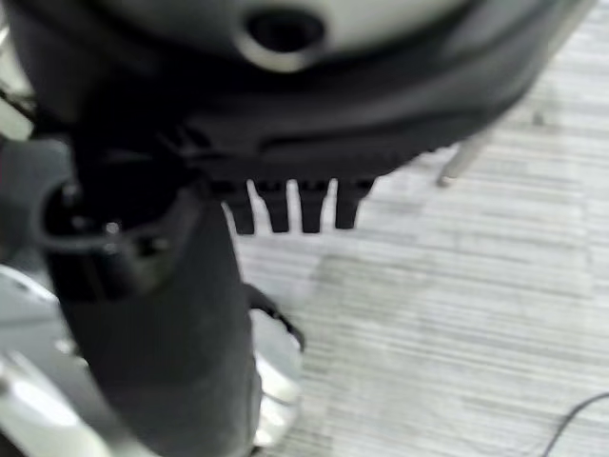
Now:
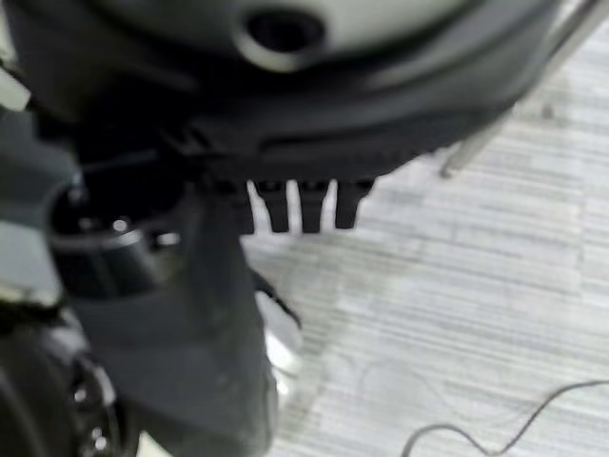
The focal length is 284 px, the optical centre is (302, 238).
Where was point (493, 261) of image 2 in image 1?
[500, 267]
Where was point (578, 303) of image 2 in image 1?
[592, 305]
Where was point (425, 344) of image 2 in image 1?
[437, 357]
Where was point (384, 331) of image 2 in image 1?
[393, 345]
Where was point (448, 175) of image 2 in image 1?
[445, 184]
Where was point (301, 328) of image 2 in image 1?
[305, 346]
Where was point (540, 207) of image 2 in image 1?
[542, 210]
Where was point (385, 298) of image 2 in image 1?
[392, 310]
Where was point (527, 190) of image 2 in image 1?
[527, 195]
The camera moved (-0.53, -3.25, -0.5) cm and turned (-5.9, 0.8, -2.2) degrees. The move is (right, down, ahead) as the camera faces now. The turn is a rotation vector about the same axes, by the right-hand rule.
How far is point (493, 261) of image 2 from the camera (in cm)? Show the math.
In image 1: (500, 267)
Lens distortion: small
With the camera's turn undone = (500, 267) rotated by (5.9, -0.8, 2.2) degrees = (492, 245)
Parallax in y = 245 - 261 = -16 px
Pixels from centre = 245 - 238 = 7 px
Depth = (focal length * move down - pixels from centre * move ahead) / parallax = (284 * (-3.25) - 7 * (-0.5)) / (-16) = (-923 - (-3.5)) / (-16) = -919.5 / (-16) = 57.5 cm
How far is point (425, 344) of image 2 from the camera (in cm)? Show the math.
In image 1: (437, 357)
Lens distortion: small
With the camera's turn undone = (437, 357) rotated by (5.9, -0.8, 2.2) degrees = (423, 328)
Parallax in y = 328 - 344 = -16 px
Pixels from centre = 328 - 238 = 90 px
Depth = (focal length * move down - pixels from centre * move ahead) / parallax = (284 * (-3.25) - 90 * (-0.5)) / (-16) = (-923 - (-45)) / (-16) = -878 / (-16) = 54.9 cm
